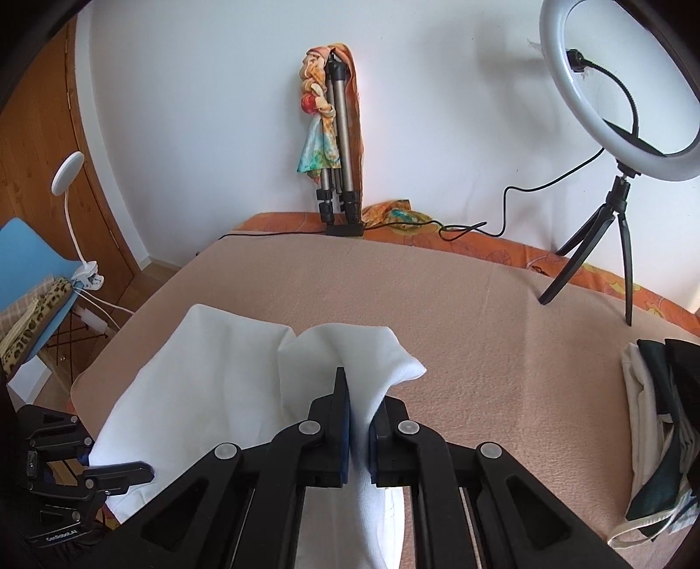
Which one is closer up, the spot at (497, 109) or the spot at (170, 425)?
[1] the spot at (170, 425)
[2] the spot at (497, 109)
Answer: [1] the spot at (170, 425)
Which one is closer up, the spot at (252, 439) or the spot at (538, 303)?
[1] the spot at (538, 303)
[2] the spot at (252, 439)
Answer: [2] the spot at (252, 439)
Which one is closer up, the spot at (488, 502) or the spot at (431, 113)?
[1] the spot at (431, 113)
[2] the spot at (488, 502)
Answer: [2] the spot at (488, 502)
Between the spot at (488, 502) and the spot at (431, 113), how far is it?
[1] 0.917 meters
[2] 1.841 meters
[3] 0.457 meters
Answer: [3] 0.457 meters
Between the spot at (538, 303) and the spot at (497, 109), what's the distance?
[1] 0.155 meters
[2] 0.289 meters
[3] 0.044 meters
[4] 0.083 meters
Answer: [2] 0.289 meters
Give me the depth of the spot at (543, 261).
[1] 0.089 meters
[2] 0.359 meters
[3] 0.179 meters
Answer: [2] 0.359 meters
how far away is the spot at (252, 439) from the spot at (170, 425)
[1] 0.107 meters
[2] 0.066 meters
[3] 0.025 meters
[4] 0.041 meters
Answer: [2] 0.066 meters
